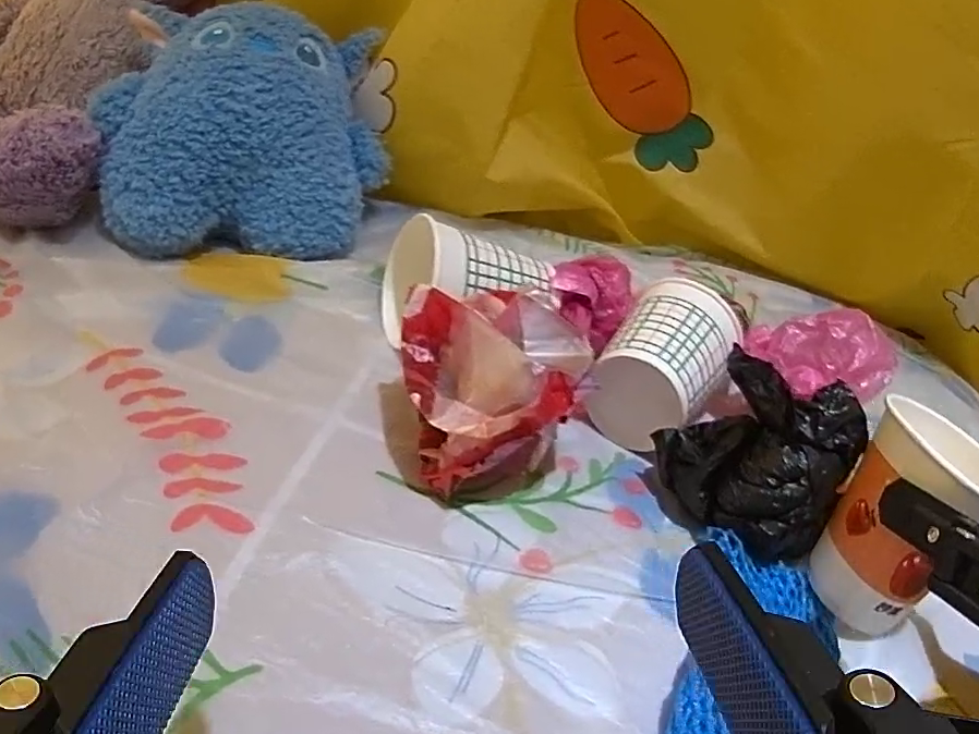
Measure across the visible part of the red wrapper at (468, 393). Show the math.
Real span ~ 6.2 cm
Opposite edges: (408, 391), (576, 399)
Span in the image = sqrt((576 - 408)**2 + (399 - 391)**2) = 168 px
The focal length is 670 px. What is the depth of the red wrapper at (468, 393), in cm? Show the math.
Distance from the camera = focal length * real span / span in the image = 670 * 6.2 / 168 = 24.7 cm
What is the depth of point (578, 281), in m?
0.338
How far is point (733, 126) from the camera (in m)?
0.474
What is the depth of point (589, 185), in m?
0.504
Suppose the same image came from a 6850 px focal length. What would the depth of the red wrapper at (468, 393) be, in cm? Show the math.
Distance from the camera = focal length * real span / span in the image = 6850 * 6.2 / 168 = 252.8 cm
